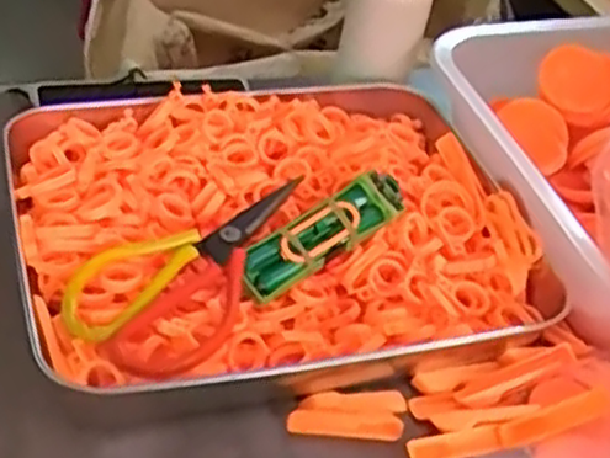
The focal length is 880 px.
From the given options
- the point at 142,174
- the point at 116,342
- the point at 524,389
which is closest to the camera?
the point at 116,342

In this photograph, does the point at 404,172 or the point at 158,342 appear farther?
the point at 404,172

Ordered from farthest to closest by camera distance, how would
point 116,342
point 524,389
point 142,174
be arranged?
1. point 142,174
2. point 524,389
3. point 116,342

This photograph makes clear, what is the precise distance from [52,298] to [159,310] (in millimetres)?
69

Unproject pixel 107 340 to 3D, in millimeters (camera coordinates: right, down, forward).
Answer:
(-100, 57, 445)

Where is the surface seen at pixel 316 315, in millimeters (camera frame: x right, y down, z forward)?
(6, 50, 508)

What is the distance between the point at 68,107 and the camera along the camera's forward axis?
1.928 ft

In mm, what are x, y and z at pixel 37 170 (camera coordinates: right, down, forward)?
(-171, -37, 557)

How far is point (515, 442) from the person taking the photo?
1.578 feet

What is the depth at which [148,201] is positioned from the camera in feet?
1.76

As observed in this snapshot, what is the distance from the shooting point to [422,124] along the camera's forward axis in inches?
25.90

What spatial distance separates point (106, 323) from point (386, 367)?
0.524 ft

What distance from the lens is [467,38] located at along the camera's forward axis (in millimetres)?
651

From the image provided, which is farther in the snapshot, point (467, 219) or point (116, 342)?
point (467, 219)

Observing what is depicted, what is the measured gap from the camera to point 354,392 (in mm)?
501

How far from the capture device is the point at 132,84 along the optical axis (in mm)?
660

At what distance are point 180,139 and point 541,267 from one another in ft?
0.79

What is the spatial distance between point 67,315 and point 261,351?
10.6 cm

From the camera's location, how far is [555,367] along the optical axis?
19.55 inches

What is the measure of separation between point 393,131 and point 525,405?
0.22 meters

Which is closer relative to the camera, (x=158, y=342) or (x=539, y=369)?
(x=158, y=342)

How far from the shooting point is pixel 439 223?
21.96 inches

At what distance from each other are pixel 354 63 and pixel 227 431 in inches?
12.30
